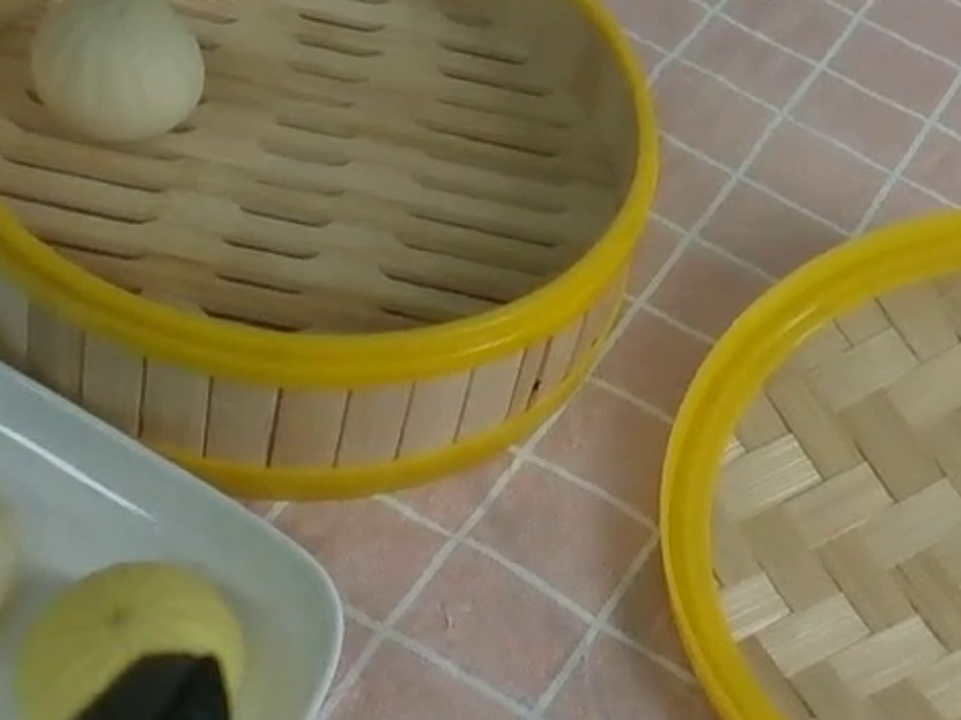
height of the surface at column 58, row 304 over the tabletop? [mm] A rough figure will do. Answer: 52 mm
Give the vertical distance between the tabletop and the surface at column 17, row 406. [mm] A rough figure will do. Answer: 19 mm
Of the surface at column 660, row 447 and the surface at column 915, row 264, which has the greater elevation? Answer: the surface at column 915, row 264
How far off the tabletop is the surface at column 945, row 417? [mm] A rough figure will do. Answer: 23 mm
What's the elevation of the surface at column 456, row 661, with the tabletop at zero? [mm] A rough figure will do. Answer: 0 mm
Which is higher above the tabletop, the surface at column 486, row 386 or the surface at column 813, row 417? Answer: the surface at column 486, row 386
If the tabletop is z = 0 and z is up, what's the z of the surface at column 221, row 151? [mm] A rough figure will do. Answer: 25 mm
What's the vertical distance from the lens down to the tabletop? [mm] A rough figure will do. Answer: 445 mm
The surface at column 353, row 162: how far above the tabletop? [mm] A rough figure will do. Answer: 25 mm
